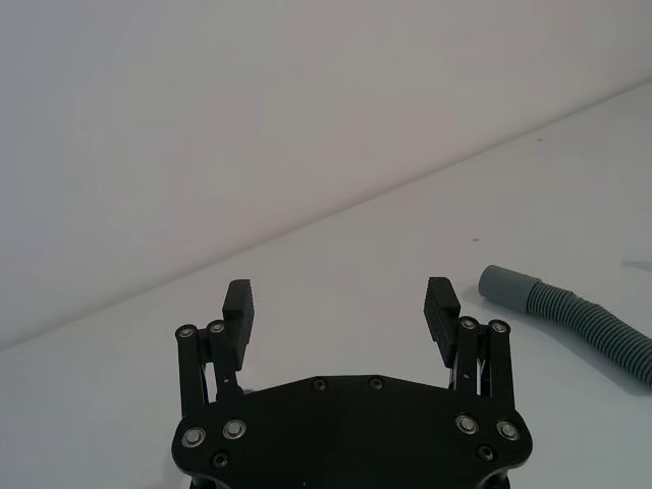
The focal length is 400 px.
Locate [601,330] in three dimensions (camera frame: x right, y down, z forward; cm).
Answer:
(18.3, 5.6, 26.2)

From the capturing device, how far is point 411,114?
552 millimetres

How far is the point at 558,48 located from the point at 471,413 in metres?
0.679

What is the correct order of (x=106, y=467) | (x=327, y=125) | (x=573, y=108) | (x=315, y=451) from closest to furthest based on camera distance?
(x=315, y=451) → (x=106, y=467) → (x=327, y=125) → (x=573, y=108)

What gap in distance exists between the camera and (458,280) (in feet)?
1.125

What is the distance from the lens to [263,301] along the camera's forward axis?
0.383m

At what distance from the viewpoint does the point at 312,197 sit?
21.20 inches

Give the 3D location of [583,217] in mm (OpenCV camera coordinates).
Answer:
(249, -27, 384)

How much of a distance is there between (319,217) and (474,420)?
18.16 inches

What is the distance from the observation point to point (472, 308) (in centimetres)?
31.6

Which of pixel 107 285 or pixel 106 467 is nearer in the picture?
pixel 106 467

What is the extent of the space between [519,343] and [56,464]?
0.338m

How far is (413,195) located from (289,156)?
0.160 meters

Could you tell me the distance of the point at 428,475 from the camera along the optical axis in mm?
89

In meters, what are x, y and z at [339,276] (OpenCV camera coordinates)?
(0.014, 0.030, 0.386)

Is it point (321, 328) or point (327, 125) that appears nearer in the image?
point (321, 328)

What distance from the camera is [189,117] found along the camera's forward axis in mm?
426

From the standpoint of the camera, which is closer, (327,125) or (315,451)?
(315,451)

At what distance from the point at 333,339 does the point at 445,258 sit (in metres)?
0.132

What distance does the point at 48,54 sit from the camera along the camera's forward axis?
13.75 inches

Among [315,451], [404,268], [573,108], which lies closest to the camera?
[315,451]

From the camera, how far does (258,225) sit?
0.516 m

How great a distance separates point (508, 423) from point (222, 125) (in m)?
0.420
